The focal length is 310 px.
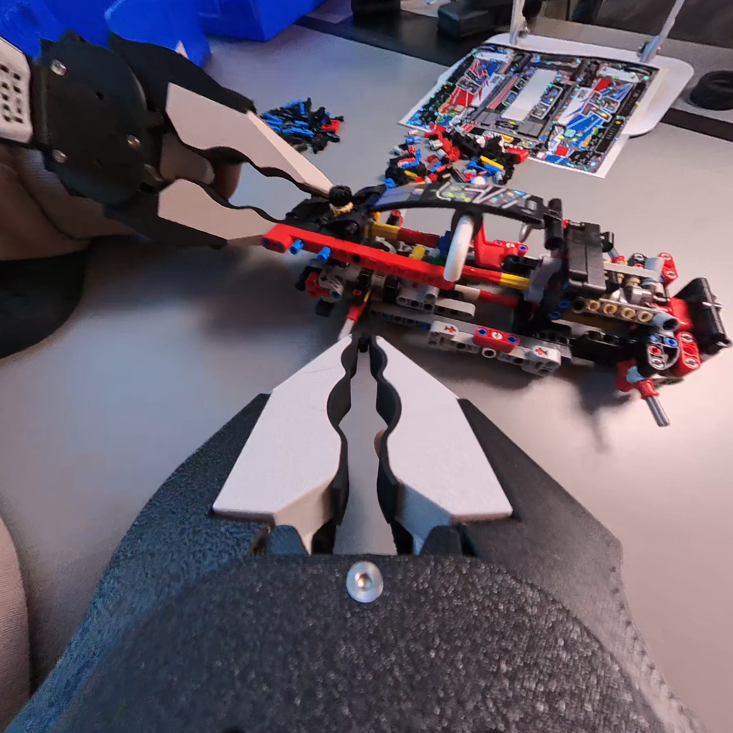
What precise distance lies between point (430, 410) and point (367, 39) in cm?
58.8

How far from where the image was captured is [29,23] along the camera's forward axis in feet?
1.26

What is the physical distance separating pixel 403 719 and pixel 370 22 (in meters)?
0.70

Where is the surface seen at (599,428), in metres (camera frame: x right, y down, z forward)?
(0.127, 0.034, 0.167)

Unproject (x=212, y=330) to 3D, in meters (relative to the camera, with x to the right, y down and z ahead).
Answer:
(-0.112, -0.026, 0.223)

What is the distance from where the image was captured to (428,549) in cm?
5.7

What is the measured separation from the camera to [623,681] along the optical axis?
40 mm

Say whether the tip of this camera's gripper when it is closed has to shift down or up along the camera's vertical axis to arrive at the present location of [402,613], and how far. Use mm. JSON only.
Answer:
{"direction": "down", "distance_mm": 51}

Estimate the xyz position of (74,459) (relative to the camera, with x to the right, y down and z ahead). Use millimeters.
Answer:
(-177, 56, 186)

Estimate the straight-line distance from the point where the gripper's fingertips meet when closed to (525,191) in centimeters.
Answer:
21.9

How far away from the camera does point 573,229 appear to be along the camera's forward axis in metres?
0.15

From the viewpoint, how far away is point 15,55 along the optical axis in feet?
0.47

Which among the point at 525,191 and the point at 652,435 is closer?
the point at 652,435

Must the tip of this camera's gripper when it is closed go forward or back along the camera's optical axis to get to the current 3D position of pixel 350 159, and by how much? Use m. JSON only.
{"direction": "forward", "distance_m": 0.153}

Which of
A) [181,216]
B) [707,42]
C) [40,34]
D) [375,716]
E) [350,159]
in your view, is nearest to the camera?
[375,716]

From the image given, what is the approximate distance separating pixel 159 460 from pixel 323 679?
0.606ft

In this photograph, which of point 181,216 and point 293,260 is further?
point 293,260

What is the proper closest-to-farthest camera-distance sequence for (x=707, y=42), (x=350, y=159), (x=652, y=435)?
(x=652, y=435) < (x=350, y=159) < (x=707, y=42)

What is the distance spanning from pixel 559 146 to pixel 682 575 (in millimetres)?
329

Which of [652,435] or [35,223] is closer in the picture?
[652,435]

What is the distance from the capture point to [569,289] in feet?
0.45

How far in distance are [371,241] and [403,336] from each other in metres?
0.06

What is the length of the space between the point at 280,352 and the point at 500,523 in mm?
175

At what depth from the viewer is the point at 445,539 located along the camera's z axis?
59 millimetres

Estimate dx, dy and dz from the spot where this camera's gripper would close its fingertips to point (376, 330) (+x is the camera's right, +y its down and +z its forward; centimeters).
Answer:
(0.7, -1.0, 5.8)

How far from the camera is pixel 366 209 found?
17.1 cm

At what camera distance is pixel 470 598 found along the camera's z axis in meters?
0.05
